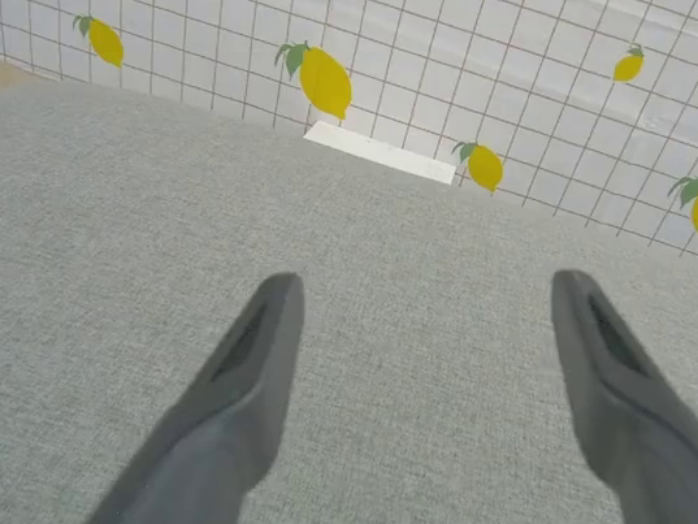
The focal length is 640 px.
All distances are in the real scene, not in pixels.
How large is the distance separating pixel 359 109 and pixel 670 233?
1.610 feet

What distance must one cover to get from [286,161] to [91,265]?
6.02 inches

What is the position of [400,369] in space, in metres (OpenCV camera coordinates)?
(0.022, 0.044, 0.262)

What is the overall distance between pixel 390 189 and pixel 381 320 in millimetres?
138

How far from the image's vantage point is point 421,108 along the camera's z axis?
897 millimetres

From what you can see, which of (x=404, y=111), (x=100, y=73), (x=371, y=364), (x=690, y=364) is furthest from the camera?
(x=100, y=73)

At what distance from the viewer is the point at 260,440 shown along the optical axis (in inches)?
3.48

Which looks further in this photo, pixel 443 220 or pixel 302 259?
pixel 443 220

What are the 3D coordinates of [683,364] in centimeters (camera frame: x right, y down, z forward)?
(16.4, 5.0, 29.9)

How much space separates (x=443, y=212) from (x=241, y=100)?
0.656 metres

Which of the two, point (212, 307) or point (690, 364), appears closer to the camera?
point (212, 307)

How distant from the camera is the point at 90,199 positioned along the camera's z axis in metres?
0.323

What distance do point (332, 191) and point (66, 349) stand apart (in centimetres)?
17.9

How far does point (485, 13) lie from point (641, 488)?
0.823m

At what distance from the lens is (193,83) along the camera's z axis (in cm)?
97.2

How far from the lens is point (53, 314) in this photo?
0.842ft

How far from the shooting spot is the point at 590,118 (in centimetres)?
83.8

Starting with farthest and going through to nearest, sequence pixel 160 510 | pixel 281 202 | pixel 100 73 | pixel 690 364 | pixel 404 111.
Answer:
pixel 100 73 > pixel 404 111 > pixel 281 202 > pixel 690 364 > pixel 160 510

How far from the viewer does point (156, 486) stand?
7.3 centimetres

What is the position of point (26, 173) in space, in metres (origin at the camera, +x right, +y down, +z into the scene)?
(-0.165, -0.046, 0.336)

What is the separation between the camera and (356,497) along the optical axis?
0.701 feet

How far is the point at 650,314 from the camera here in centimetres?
33.3
